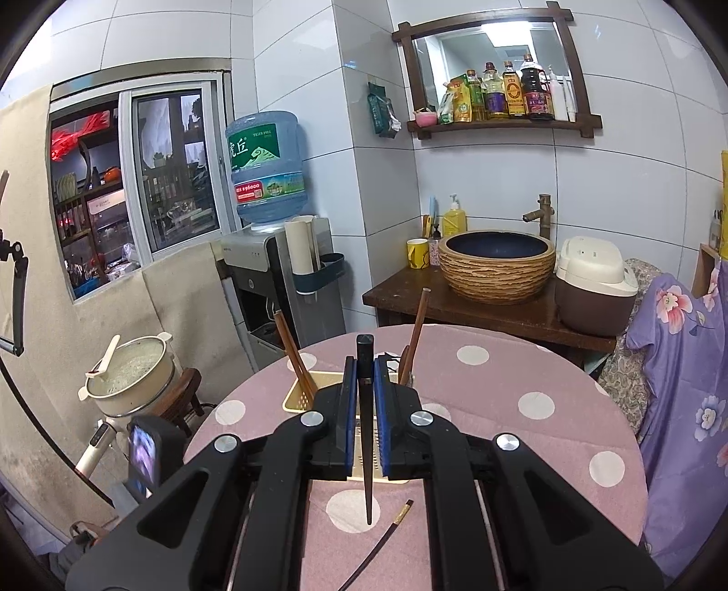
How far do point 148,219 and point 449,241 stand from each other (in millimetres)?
1081

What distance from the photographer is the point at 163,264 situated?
819mm

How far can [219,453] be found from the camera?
5.6 cm

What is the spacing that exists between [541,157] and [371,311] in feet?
2.855

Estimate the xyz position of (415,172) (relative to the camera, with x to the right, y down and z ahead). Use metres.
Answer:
(0.214, -0.513, 1.106)

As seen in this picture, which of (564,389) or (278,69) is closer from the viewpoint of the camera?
(564,389)

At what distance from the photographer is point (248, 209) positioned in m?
0.851

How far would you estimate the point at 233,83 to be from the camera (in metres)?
0.846

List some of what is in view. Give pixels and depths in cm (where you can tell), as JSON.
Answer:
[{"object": "cloth", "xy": [501, 409], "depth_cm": 40.5}, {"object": "black chopstick", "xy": [365, 432]}, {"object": "basket", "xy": [300, 400], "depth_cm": 31.7}, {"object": "banded dark chopstick", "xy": [387, 537]}]

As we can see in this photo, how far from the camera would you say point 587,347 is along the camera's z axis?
0.517m

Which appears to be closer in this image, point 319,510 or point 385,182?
point 319,510

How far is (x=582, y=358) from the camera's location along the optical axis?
56.9 centimetres

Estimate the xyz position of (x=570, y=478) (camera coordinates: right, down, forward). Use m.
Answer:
(0.287, 0.258, 0.245)

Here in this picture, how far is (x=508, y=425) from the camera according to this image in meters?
0.371

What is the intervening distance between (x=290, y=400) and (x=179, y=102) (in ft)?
4.056

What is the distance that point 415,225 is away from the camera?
3.788 ft

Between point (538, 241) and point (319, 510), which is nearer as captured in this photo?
point (319, 510)

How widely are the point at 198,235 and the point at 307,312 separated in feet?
1.802
